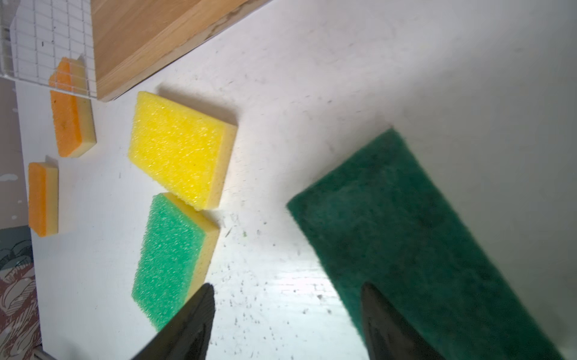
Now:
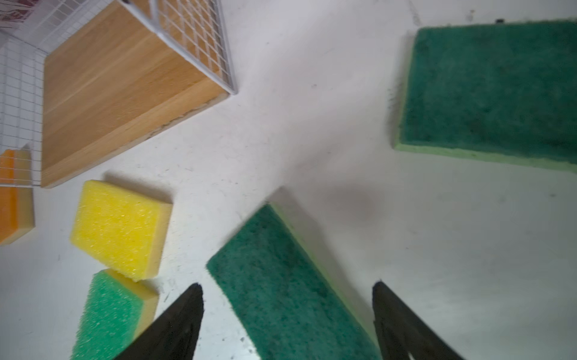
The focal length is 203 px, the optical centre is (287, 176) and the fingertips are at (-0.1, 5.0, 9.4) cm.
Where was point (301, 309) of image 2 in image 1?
[436, 287]
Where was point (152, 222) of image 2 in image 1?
[216, 144]
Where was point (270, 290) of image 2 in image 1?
[386, 251]
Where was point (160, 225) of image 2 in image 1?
[223, 150]
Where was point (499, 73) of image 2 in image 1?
out of view
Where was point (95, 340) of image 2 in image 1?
[157, 260]
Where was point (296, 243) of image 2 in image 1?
[442, 194]
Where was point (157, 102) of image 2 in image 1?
out of view
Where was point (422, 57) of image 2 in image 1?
out of view
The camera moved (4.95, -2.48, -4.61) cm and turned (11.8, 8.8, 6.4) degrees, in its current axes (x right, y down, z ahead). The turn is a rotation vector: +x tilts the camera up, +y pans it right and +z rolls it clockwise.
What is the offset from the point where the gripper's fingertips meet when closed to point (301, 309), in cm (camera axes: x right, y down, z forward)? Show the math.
Same point in image 1: (436, 287)
Lens distortion: small
Corrected for the turn = (436, 287) rotated by (-11.8, -8.8, -6.4) degrees = (421, 316)
Disparity in x = 421 - 301 = 120 px
Pixels from centre = 421 - 287 = 134 px
Depth = (focal length · move right - pixels from centre · move ahead) / disparity = (203 · 4.95 - 134 · (-4.61)) / 120 = (1004.85 - (-617.74)) / 120 = 1622.59 / 120 = 13.5 cm
Right of the camera ≈ 0.9 cm
Down from the camera ≈ 8.3 cm
From the fingertips = (right, down, depth) - fingertips = (0.9, 8.3, 13.5) - (-0.1, 5.0, 9.4) = (1.0, 3.3, 4.1) cm
Between the fingers? no
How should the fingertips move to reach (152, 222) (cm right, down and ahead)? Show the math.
Same point in image 1: (216, 144)
Lens distortion: small
Corrected for the turn = (216, 144) rotated by (-11.8, -8.8, -6.4) degrees = (178, 196)
Disparity in x = 178 - 152 = 26 px
Pixels from centre = 178 - 287 = -109 px
Depth = (focal length · move right - pixels from centre · move ahead) / disparity = (203 · 4.95 - (-109) · (-4.61)) / 26 = (1004.85 - 502.49) / 26 = 502.36 / 26 = 19.3 cm
Right of the camera ≈ -13.0 cm
Down from the camera ≈ 4.1 cm
From the fingertips = (right, down, depth) - fingertips = (-13.0, 4.1, 19.3) - (-0.1, 5.0, 9.4) = (-12.9, -0.9, 9.9) cm
Between the fingers? no
